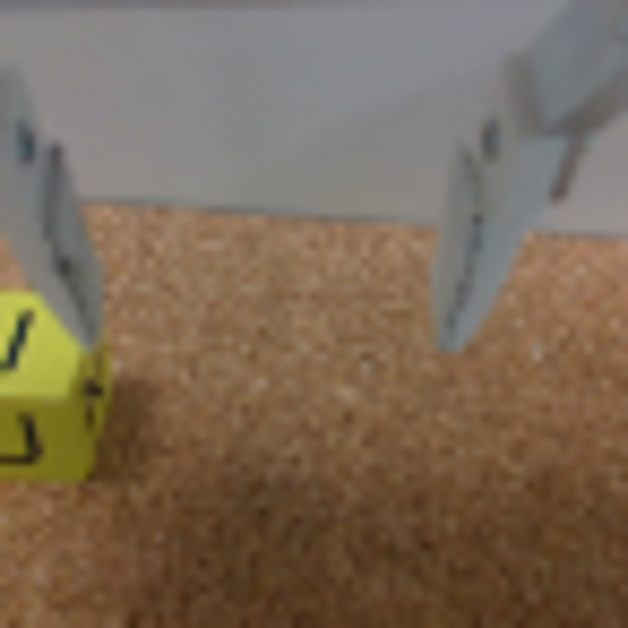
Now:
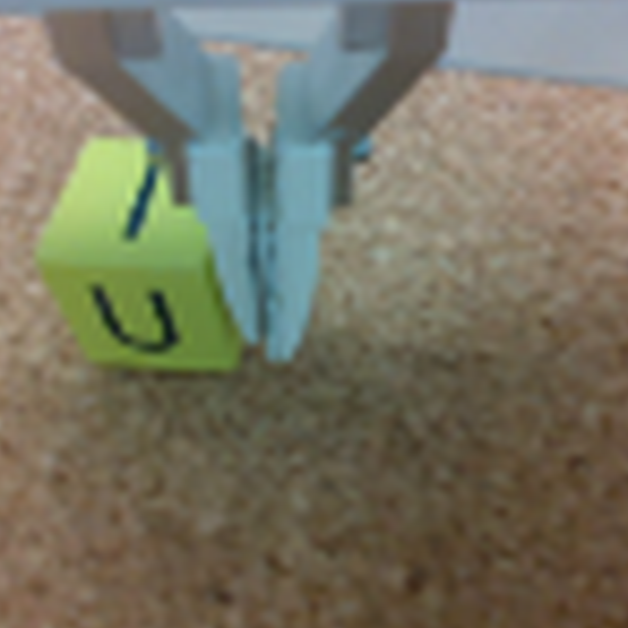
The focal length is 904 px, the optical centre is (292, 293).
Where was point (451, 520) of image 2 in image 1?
[166, 572]
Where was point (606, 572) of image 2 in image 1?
[282, 594]
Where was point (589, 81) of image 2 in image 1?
[280, 212]
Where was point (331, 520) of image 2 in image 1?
[69, 586]
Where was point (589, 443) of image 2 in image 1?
[273, 497]
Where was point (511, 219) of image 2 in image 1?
[219, 327]
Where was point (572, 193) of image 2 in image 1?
[265, 302]
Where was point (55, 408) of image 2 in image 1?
out of view
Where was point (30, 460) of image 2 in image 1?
out of view
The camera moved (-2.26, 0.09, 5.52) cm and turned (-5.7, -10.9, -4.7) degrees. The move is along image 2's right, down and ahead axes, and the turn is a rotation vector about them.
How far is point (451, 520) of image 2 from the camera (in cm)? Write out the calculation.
In image 1: (166, 572)
Lens distortion: small
With the camera's turn undone = (166, 572) rotated by (5.7, 10.9, 4.7) degrees = (322, 470)
Parallax in x = 322 − 451 = -129 px
Pixels from centre = 322 − 292 = 30 px
Depth = (focal length × move right − pixels from centre × move ahead) / parallax = (904 × (-2.26) − 30 × 5.52) / (-129) = (-2043.04 − 165.6) / (-129) = -2208.64 / (-129) = 17.1 cm
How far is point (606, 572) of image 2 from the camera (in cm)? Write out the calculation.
In image 1: (282, 594)
Lens distortion: small
With the camera's turn undone = (282, 594) rotated by (5.7, 10.9, 4.7) degrees = (433, 505)
Parallax in x = 433 − 606 = -173 px
Pixels from centre = 433 − 292 = 141 px
Depth = (focal length × move right − pixels from centre × move ahead) / parallax = (904 × (-2.26) − 141 × 5.52) / (-173) = (-2043.04 − 778.32) / (-173) = -2821.36 / (-173) = 16.3 cm
